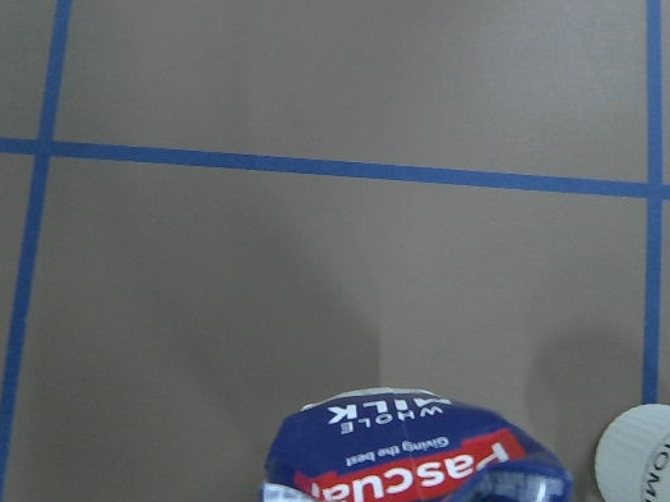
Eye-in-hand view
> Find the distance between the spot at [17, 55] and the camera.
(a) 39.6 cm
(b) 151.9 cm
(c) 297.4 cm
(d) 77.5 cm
a
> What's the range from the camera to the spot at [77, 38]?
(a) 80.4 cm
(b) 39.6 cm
b
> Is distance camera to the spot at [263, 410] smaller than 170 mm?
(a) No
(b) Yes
a
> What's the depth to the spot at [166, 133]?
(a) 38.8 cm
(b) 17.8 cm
a
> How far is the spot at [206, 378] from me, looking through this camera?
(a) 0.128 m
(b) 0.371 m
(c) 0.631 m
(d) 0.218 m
b
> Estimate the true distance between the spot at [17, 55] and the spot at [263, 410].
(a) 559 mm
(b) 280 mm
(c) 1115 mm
b
